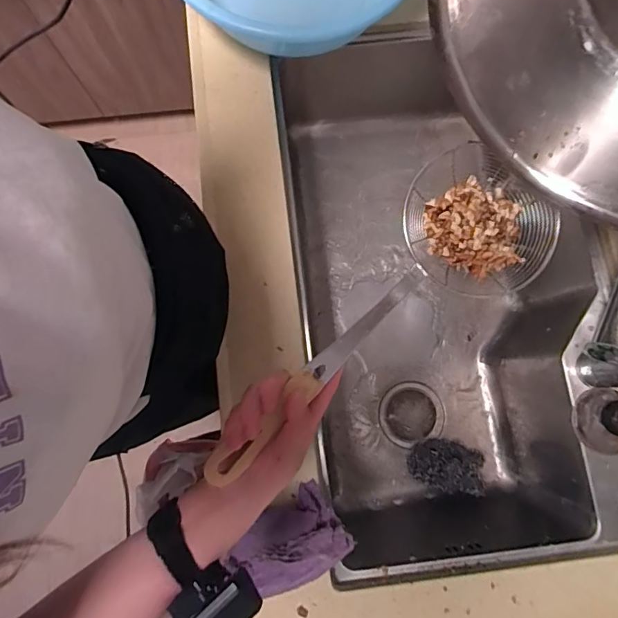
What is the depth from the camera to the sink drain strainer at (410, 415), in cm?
79.8
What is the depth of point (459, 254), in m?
0.401
